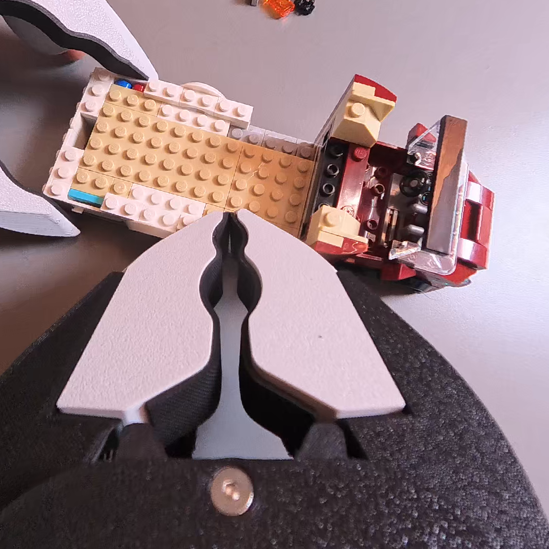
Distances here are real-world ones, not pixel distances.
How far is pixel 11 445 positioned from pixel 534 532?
7.7 centimetres

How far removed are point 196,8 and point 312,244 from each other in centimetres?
15.7

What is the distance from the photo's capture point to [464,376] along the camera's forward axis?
183 millimetres

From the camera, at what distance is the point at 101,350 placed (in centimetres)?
7.2

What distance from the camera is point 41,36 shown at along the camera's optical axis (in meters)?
0.140

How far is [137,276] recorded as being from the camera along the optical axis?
9.1 cm

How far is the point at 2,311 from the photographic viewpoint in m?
0.146

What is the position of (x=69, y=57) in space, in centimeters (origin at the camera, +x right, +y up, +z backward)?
(-10.6, 11.1, -16.2)

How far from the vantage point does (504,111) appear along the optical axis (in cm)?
20.5

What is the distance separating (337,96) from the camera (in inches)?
7.40

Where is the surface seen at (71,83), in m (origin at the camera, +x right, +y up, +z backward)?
(-0.103, 0.097, -0.161)

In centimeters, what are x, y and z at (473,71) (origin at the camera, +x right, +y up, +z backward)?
(10.9, 11.4, -20.5)

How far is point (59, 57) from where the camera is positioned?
161 mm

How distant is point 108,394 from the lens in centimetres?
6.5
